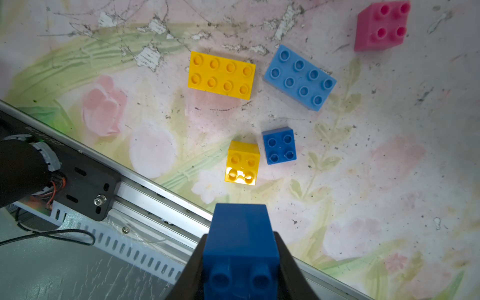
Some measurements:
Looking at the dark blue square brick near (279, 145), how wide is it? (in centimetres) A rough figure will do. 3 centimetres
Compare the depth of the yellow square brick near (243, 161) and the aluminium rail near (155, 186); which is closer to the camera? the yellow square brick
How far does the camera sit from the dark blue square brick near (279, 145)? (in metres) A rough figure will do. 0.18 metres
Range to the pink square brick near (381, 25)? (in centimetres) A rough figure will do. 15 centimetres
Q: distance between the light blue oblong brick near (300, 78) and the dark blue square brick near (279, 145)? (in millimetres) 64 millimetres
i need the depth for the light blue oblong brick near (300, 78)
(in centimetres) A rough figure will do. 16 centimetres
